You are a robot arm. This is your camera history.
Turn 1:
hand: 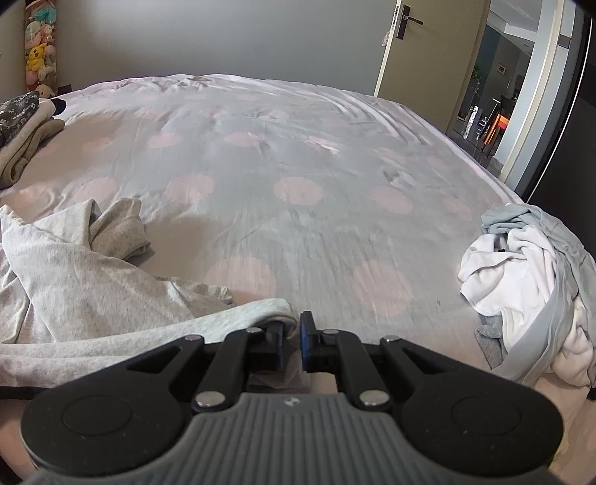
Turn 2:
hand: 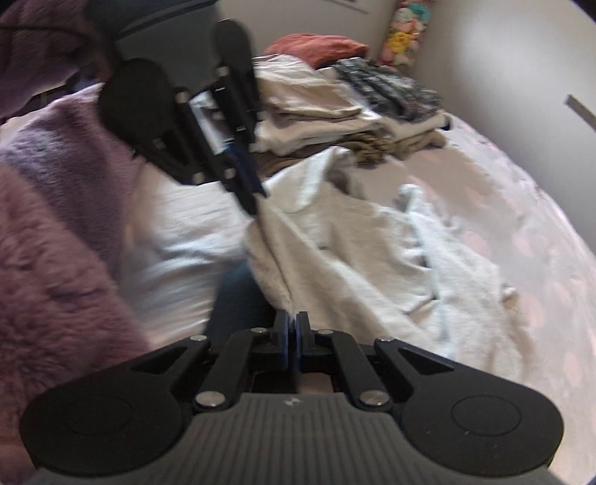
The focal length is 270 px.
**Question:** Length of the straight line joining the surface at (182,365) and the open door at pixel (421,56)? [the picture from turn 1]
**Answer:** About 209.0 centimetres apart.

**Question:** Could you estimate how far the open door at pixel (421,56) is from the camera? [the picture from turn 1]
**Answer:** Roughly 139.4 centimetres from the viewpoint.

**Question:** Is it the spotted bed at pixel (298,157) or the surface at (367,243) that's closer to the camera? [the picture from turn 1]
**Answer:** The surface at (367,243) sits closer.

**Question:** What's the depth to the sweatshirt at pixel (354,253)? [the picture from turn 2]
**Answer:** 30.3 centimetres from the camera.

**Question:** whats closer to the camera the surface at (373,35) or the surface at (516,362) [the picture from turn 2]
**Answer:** The surface at (516,362) is the nearer one.

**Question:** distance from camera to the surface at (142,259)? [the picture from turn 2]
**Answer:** 25.9 centimetres from the camera.

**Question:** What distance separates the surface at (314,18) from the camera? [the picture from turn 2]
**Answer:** It's about 131.9 centimetres away.

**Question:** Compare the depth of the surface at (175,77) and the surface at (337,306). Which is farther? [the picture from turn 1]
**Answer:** That's the surface at (175,77).

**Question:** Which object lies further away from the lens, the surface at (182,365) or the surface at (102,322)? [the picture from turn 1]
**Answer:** The surface at (102,322) is deeper.

